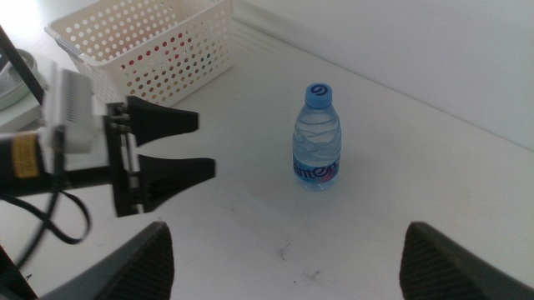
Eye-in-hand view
i wonder if the bottle at (x=318, y=126) is wider than 10 centimetres Answer: no
The bottle at (x=318, y=126) is how far from the camera, in cm? Digits only. Answer: 44.7
